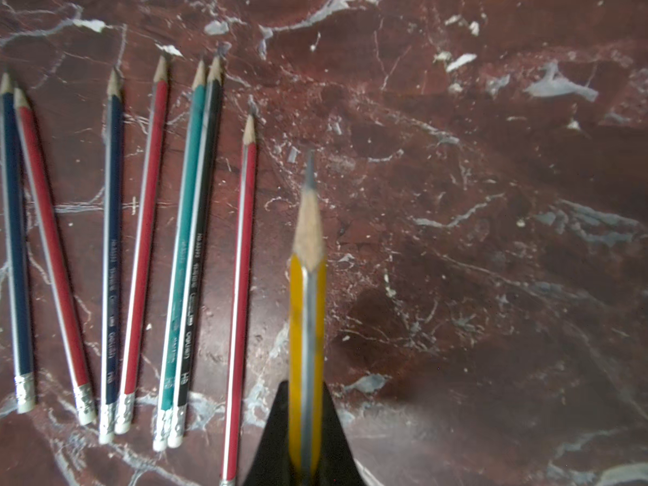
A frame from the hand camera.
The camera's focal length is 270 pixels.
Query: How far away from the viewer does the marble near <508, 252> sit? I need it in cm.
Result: Close to 12.3 centimeters.
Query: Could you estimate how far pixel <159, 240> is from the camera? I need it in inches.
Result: It's 5.4 inches away.
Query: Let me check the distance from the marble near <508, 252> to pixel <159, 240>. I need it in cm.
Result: Roughly 16.5 centimeters in a straight line.
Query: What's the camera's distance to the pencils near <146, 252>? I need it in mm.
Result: Close to 135 millimeters.
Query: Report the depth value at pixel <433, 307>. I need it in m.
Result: Looks like 0.125 meters.
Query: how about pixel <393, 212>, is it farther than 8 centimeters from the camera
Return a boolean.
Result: true
